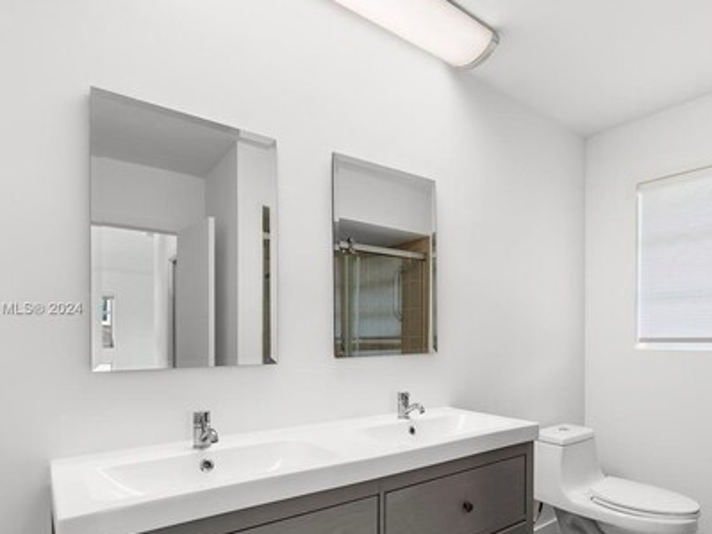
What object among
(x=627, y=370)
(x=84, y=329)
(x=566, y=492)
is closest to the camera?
(x=84, y=329)

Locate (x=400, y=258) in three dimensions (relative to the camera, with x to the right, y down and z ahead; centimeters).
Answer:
(21, -3, 220)

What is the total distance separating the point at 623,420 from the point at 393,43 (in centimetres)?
236

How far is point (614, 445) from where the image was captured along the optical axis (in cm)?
272

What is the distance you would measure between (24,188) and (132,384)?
1.97ft

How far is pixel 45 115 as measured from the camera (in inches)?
60.4

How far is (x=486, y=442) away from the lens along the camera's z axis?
5.41 ft

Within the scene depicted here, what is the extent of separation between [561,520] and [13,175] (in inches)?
105

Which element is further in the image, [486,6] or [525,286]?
[525,286]

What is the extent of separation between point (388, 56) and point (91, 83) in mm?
1148

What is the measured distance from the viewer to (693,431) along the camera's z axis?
2380 millimetres

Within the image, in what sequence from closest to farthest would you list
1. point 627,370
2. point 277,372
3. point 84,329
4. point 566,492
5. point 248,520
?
point 248,520 < point 84,329 < point 277,372 < point 566,492 < point 627,370

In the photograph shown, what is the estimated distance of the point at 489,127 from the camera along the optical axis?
2.59 meters

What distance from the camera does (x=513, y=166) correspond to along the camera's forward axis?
2.68 metres

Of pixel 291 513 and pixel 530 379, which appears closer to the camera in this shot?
pixel 291 513

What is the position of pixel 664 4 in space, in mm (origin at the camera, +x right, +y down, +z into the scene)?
(1221, -1030, 1922)

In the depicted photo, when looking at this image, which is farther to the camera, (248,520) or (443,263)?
(443,263)

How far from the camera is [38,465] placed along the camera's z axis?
1.41 meters

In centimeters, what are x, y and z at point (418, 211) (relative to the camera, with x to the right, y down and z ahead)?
(29, -24, 226)

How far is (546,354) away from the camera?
2711 millimetres

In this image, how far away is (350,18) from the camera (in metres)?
2.13

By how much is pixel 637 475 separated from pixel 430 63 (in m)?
2.47

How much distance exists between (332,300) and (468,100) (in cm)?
127
